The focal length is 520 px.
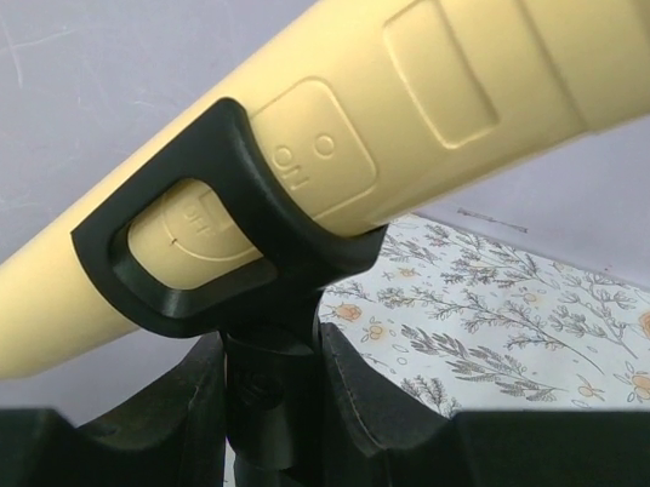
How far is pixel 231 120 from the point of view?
0.082m

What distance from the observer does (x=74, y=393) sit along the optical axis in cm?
25.9

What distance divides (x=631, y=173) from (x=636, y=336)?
0.407ft

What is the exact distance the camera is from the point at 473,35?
0.223 feet

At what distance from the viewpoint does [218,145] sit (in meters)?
0.083

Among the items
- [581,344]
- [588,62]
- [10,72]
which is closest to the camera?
[588,62]

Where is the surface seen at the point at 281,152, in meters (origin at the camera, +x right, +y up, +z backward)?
(-0.007, 0.014, -0.082)

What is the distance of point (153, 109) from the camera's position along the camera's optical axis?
252mm

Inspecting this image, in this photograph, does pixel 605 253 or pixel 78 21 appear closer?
pixel 78 21

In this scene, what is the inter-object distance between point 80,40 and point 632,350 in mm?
390

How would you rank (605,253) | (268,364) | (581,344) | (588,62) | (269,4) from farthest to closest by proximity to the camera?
1. (605,253)
2. (581,344)
3. (269,4)
4. (268,364)
5. (588,62)

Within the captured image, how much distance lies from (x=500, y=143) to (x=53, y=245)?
0.089 metres

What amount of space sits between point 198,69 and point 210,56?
0.038ft

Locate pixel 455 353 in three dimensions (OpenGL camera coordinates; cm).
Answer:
(8.9, -7.6, -36.5)

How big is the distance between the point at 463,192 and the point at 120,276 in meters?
0.437

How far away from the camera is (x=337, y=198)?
8.4 centimetres

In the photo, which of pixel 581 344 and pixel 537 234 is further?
pixel 537 234

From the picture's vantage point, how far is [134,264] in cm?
9.8

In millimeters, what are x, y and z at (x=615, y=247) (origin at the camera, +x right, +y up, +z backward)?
(241, -4, -451)

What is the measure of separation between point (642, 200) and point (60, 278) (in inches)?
17.33

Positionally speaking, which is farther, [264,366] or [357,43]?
[264,366]

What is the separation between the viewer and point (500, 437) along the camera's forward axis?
3.4cm

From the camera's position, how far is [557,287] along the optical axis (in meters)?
0.428
